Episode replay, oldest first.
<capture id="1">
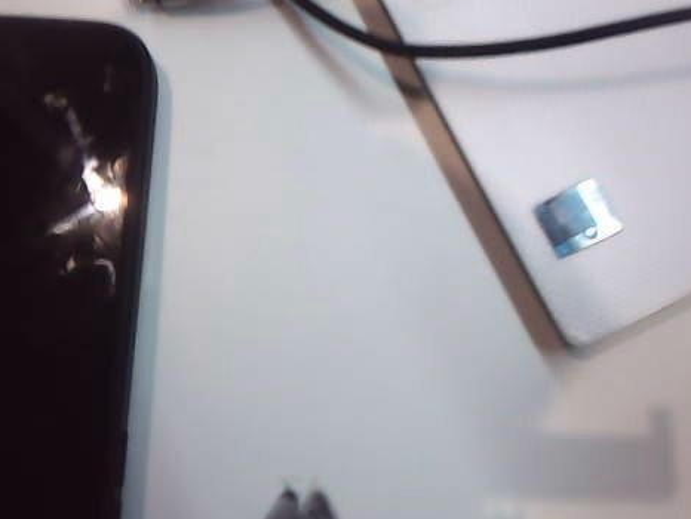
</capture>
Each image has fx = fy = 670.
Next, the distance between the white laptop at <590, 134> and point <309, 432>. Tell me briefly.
Best guess: 100 mm.
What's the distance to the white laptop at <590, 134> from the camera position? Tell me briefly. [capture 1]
167 mm, roughly.
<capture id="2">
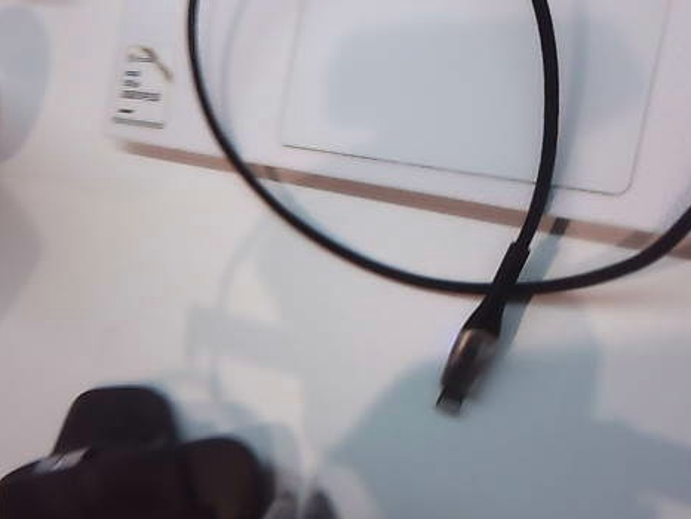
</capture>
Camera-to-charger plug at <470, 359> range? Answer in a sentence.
Its depth is about 180 mm.
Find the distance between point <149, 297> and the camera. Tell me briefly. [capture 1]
Around 162 mm.
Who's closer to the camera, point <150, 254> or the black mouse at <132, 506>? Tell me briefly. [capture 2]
Going with the black mouse at <132, 506>.
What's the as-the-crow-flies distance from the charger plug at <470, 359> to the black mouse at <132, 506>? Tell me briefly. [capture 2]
Around 116 mm.
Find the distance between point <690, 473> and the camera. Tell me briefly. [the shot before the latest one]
Approximately 158 mm.
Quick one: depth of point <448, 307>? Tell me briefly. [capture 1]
Close to 163 mm.
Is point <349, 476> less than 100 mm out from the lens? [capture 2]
no
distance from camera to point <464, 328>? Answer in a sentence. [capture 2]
That's 180 mm.
